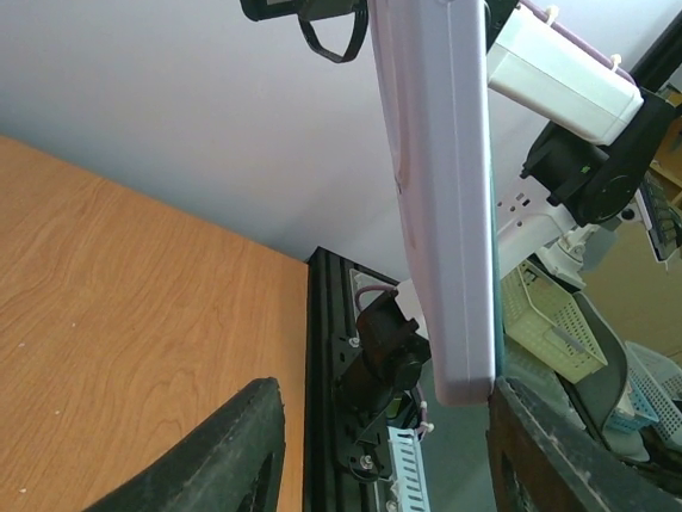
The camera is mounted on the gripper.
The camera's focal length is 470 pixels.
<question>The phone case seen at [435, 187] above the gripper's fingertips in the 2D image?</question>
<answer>Yes.</answer>
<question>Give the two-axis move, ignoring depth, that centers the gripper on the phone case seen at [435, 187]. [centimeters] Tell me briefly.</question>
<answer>Go 1 cm right and 5 cm up.</answer>
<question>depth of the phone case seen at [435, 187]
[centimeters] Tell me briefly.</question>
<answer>Estimated at 7 cm.</answer>
